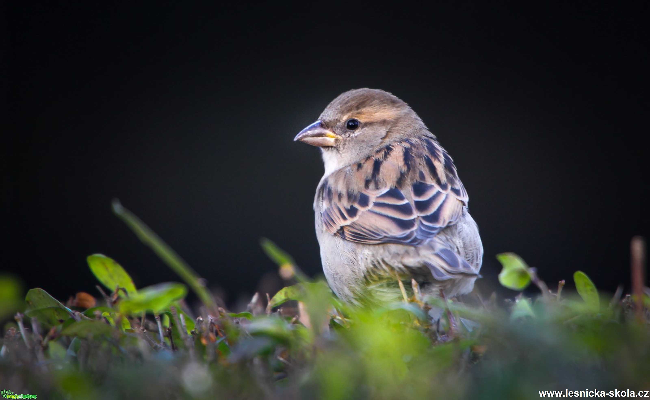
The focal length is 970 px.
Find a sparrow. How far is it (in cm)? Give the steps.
Pixel: (389, 203)
Edge pixels: (344, 92), (426, 295)
Apparent span = sqrt((426 - 344)^2 + (295 - 92)^2) = 219 px
Real span: about 8.3 cm
Depth = focal length * real span / apparent span = 970 * 8.3 / 219 = 36.8 cm
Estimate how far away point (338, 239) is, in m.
0.370
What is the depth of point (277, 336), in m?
0.243
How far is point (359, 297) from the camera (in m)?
0.355
